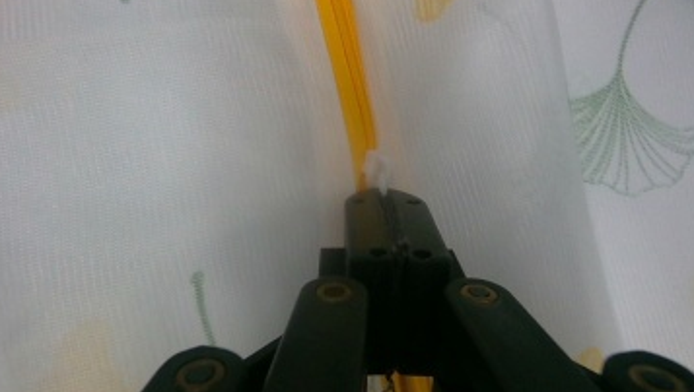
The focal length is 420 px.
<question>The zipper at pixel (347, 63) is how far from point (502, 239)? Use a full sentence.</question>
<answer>The distance separating point (502, 239) and the zipper at pixel (347, 63) is roughly 6.1 cm.</answer>
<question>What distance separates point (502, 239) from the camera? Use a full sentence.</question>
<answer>The depth of point (502, 239) is 11.0 cm.</answer>
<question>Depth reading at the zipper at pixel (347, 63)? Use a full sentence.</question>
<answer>From the look of it, the zipper at pixel (347, 63) is 10.9 cm from the camera.</answer>
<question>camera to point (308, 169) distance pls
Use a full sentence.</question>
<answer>The distance from the camera to point (308, 169) is 10.7 cm.</answer>
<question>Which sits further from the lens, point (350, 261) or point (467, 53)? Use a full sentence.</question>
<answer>Out of point (467, 53) and point (350, 261), the one further from the camera is point (467, 53).</answer>
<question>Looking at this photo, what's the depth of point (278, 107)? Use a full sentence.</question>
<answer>Point (278, 107) has a depth from the camera of 10.5 cm.</answer>
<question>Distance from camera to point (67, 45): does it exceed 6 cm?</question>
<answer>yes</answer>
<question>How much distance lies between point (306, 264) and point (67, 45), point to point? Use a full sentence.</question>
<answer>The distance separating point (306, 264) and point (67, 45) is roughly 8.8 cm.</answer>
